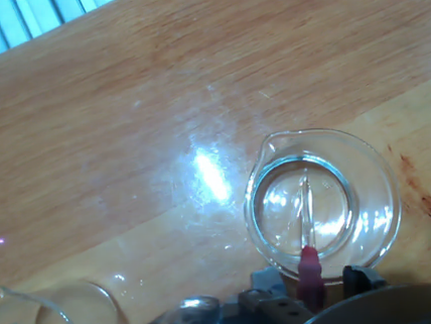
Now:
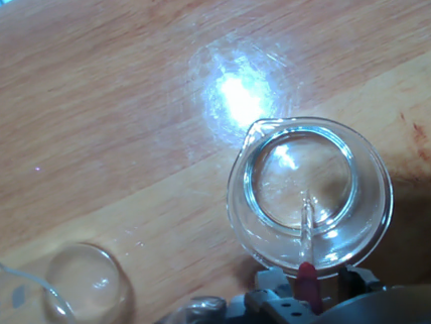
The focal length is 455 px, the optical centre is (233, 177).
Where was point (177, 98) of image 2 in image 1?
[179, 134]
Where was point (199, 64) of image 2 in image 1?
[200, 103]
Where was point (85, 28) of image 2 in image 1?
[90, 71]
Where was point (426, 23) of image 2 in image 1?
[404, 67]
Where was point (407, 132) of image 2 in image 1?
[395, 163]
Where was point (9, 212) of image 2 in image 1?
[1, 251]
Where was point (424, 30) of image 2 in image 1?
[402, 73]
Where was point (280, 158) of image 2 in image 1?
[281, 189]
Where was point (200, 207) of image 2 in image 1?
[202, 239]
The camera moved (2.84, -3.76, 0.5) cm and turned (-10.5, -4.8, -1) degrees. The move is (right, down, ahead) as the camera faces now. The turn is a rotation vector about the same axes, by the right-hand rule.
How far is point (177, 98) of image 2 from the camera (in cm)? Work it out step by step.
In image 1: (179, 134)
Lens distortion: small
With the camera's turn undone = (179, 134) rotated by (10.5, 4.8, 1) degrees = (218, 47)
Parallax in y = 47 - 98 = -51 px
Pixels from centre = 47 - 177 = -130 px
Depth = (focal length * move down - pixels from centre * move ahead) / parallax = (455 * (-3.76) - (-130) * 0.5) / (-51) = (-1710.8 - (-65)) / (-51) = -1645.8 / (-51) = 32.3 cm
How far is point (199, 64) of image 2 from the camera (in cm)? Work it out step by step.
In image 1: (200, 103)
Lens distortion: small
With the camera's turn undone = (200, 103) rotated by (10.5, 4.8, 1) degrees = (240, 14)
Parallax in y = 14 - 64 = -50 px
Pixels from centre = 14 - 177 = -163 px
Depth = (focal length * move down - pixels from centre * move ahead) / parallax = (455 * (-3.76) - (-163) * 0.5) / (-50) = (-1710.8 - (-81.5)) / (-50) = -1629.3 / (-50) = 32.6 cm
